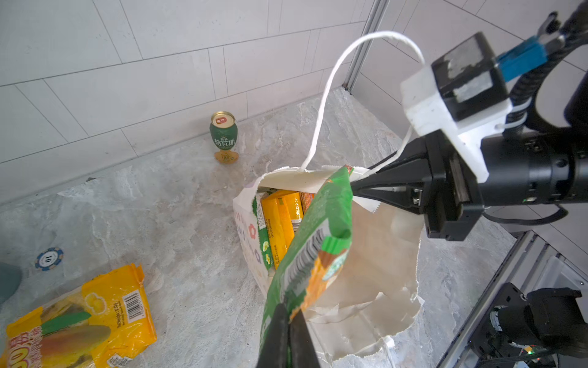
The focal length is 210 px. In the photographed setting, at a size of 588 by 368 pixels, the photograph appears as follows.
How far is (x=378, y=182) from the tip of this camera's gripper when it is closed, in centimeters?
16.1

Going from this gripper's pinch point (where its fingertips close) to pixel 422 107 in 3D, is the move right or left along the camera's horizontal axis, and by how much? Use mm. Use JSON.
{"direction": "right", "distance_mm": 91}

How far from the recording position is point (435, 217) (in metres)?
0.194

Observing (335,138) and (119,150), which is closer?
(119,150)

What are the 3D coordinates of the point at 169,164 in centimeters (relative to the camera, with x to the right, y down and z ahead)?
(-29.9, -7.5, 53.7)

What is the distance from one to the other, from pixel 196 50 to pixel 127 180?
328 millimetres

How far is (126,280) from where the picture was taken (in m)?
0.348

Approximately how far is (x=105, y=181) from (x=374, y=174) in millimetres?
586

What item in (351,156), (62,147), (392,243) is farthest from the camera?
(351,156)

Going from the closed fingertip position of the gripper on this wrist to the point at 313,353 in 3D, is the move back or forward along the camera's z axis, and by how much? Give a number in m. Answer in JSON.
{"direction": "back", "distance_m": 0.030}

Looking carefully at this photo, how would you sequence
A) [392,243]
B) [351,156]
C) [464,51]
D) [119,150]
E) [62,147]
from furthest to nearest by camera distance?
[351,156], [119,150], [62,147], [392,243], [464,51]

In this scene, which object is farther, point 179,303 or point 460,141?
point 179,303

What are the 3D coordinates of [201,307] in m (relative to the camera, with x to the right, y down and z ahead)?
(-0.153, 0.194, 0.383)

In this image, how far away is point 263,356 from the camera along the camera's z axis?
6.3cm

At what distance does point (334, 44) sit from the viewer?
0.701 m

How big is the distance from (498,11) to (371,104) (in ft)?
1.281

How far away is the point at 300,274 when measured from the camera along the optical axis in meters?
0.085

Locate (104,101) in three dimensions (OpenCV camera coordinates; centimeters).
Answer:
(-37.5, -18.5, 42.9)

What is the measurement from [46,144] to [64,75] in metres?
0.150

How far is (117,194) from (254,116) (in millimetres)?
445

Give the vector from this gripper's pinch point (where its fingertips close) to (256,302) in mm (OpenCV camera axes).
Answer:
(-53, 143, 305)

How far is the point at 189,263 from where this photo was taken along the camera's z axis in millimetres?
418

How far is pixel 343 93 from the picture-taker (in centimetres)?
81.9

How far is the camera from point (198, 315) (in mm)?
376

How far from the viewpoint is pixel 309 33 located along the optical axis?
61.3 centimetres

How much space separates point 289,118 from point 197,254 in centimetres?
48.9

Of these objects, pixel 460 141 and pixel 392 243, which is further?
pixel 392 243
